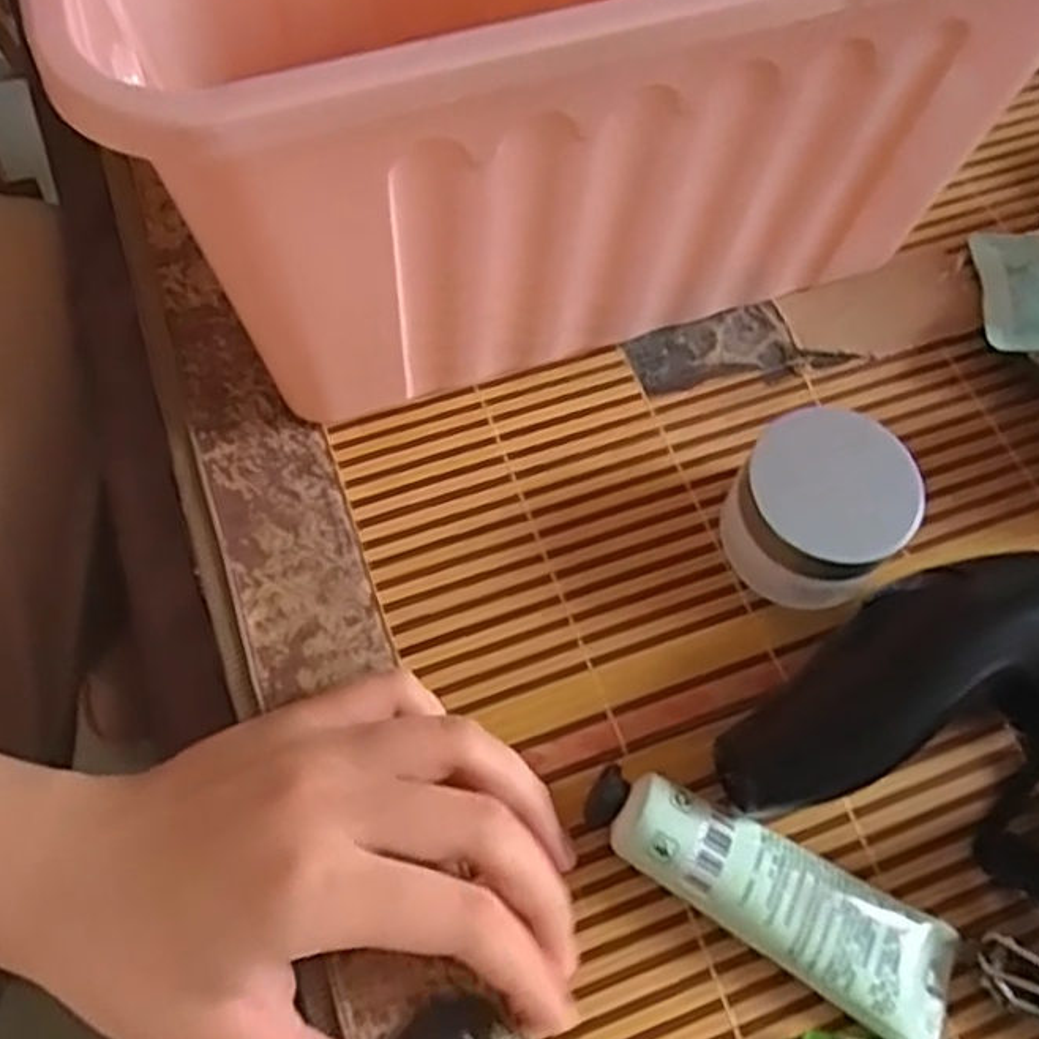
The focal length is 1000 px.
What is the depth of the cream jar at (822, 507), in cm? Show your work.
Opposite edges: (720, 513), (925, 512)
Physical size: about 6.7 cm
Apparent size = sqrt((925 - 720)^2 + (513 - 512)^2) = 205 px
Depth = focal length * physical size / apparent size = 1000 * 6.7 / 205 = 32.7 cm
